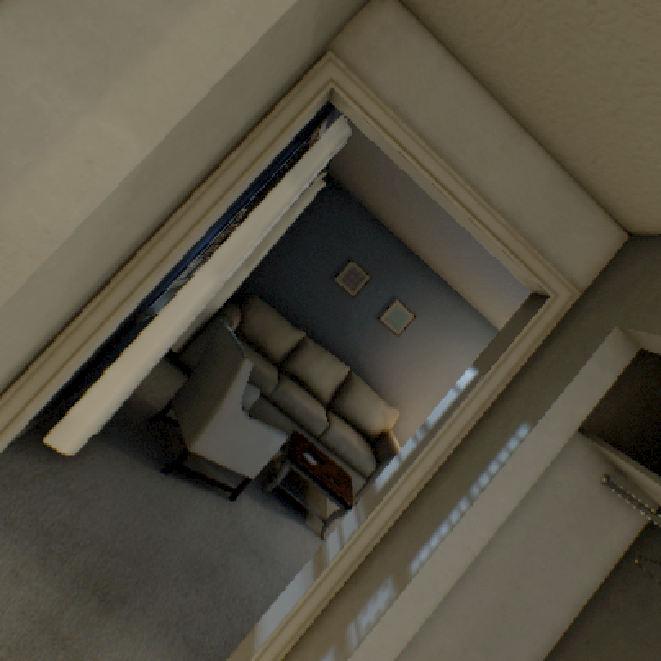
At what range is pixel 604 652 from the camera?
1.78 metres

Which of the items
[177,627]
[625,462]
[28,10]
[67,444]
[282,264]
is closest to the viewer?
[28,10]

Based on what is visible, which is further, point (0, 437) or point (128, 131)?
point (0, 437)

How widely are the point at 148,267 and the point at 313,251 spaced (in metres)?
4.51

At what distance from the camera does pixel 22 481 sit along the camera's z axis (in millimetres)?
2694

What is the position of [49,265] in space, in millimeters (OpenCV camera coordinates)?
(-618, -157, 1259)

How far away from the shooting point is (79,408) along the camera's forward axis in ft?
9.30

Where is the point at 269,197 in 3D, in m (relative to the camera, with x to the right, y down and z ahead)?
(-0.31, -0.71, 2.72)

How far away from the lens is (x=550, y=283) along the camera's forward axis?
187 centimetres

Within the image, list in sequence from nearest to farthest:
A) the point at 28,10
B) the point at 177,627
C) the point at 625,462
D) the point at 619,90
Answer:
the point at 28,10 → the point at 619,90 → the point at 625,462 → the point at 177,627

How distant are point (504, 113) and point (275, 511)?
345 centimetres

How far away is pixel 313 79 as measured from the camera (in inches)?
67.1

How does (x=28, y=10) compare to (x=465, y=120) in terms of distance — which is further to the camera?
(x=465, y=120)

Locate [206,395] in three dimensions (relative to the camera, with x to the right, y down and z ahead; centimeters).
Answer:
(-79, 40, 372)

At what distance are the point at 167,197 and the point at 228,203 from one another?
0.28 metres

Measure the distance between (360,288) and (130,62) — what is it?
522 cm

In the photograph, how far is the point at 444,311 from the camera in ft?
21.1

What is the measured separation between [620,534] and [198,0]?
2169mm

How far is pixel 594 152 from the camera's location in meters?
1.59

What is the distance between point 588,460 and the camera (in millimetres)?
1864

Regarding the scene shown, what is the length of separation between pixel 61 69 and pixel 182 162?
36 cm

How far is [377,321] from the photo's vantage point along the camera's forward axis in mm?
6398

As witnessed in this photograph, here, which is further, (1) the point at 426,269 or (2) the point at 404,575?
(1) the point at 426,269
